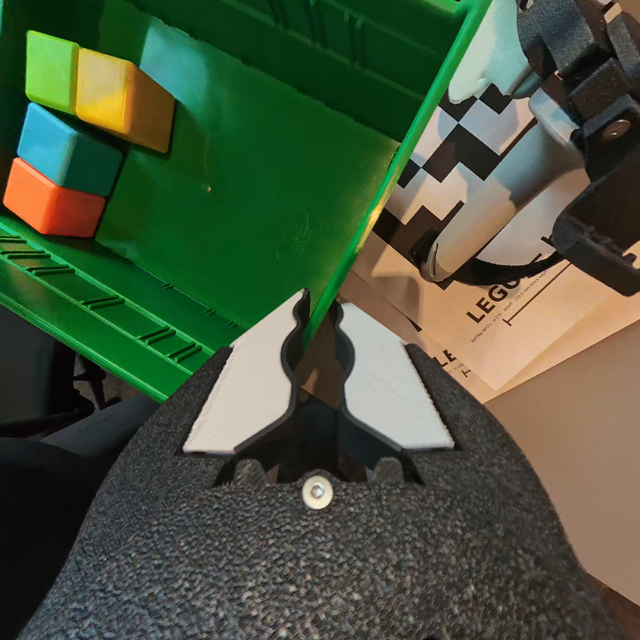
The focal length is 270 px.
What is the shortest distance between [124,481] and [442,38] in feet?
0.568

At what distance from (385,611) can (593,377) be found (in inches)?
9.99

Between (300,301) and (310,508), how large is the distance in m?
0.083

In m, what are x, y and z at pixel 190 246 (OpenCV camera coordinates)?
(-0.112, -0.063, 0.231)

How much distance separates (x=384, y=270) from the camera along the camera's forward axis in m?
0.214

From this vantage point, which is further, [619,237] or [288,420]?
[619,237]

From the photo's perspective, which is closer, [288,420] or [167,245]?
[288,420]

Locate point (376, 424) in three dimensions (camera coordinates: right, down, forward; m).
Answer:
(0.014, 0.027, 0.069)

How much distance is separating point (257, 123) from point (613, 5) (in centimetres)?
18.5

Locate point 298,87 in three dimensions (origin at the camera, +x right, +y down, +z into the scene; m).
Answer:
(-0.015, -0.159, 0.184)

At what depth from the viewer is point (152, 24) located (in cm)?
19.7

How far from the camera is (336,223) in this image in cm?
20.3

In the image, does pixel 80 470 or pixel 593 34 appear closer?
pixel 593 34

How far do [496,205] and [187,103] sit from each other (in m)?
0.230

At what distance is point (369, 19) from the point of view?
112 millimetres

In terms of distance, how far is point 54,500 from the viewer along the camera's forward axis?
220 millimetres

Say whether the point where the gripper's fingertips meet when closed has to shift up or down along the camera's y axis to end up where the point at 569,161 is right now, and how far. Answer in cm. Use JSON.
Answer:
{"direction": "up", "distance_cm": 5.8}

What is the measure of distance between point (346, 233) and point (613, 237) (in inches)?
5.53

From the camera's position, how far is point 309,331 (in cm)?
13.0

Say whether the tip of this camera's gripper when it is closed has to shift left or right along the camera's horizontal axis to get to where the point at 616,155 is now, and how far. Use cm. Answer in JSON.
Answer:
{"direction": "right", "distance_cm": 9.7}

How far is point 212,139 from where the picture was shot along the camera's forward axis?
20.8 cm

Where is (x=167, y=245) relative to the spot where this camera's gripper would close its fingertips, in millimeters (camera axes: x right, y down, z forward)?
(-133, -51, 82)

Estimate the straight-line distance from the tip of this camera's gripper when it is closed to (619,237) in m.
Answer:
0.125

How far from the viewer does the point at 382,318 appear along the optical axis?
22.0 cm

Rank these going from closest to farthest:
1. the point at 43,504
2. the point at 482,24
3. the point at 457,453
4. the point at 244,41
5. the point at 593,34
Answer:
the point at 457,453 → the point at 593,34 → the point at 482,24 → the point at 244,41 → the point at 43,504

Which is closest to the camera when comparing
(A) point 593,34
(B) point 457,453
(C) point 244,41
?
(B) point 457,453

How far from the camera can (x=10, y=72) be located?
185 millimetres
